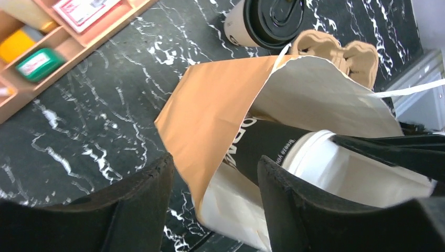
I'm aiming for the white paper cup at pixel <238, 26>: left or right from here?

Measured against the claw, the white paper cup at pixel <238, 26> lies right.

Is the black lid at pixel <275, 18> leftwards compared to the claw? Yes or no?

No

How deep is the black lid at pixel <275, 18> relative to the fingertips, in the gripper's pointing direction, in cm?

The approach depth from the fingertips to the black lid at pixel <275, 18> is about 20.0 centimetres.

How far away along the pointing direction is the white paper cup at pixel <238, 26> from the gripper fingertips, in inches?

The gripper's remaining advance to be level with the white paper cup at pixel <238, 26> is 8.7 inches.

